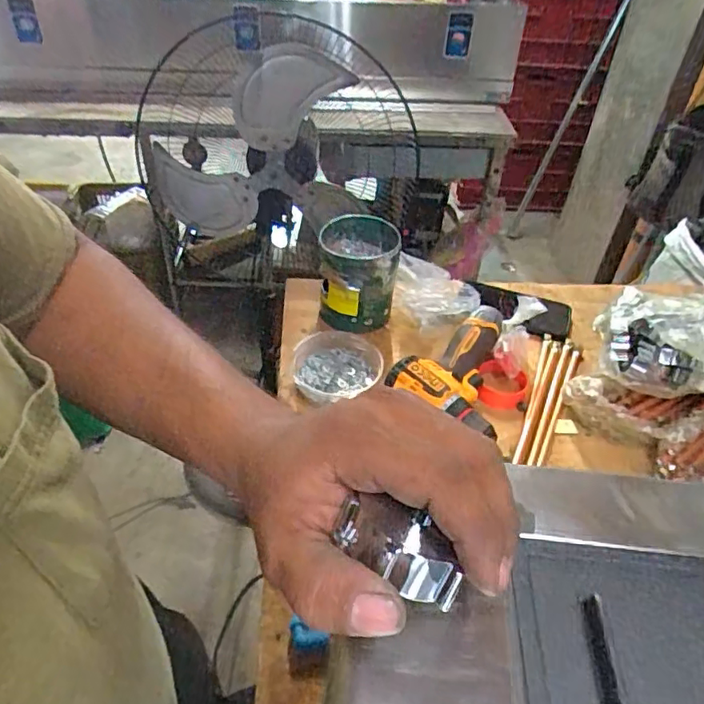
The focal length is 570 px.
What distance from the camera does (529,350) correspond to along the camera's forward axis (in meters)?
0.799

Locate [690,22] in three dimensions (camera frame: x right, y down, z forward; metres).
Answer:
(1.046, -1.020, 1.732)

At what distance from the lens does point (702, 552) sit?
25.1cm

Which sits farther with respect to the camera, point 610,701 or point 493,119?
point 493,119

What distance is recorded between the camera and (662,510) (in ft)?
0.858

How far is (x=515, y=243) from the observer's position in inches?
100.90

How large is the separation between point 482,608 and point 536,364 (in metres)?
0.607

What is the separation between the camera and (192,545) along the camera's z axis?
1451 mm

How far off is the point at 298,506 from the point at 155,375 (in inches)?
5.34

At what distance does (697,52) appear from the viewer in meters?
1.639

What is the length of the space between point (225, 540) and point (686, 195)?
144.7cm

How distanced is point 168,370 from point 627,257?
2.082 metres

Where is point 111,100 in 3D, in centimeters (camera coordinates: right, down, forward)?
(-66.3, -69.5, 153.6)

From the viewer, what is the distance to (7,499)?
216 millimetres

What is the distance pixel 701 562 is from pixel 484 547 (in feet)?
0.402

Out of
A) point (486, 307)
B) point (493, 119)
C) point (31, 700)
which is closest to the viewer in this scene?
point (31, 700)

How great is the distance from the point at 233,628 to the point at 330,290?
902 millimetres

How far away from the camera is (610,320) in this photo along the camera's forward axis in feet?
2.282

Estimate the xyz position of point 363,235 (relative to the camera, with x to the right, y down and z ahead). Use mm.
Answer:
(17, -170, 819)

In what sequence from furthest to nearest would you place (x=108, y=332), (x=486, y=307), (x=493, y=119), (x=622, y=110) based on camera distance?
1. (x=622, y=110)
2. (x=493, y=119)
3. (x=486, y=307)
4. (x=108, y=332)

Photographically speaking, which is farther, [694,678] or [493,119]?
[493,119]

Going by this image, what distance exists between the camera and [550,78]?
2.453 meters
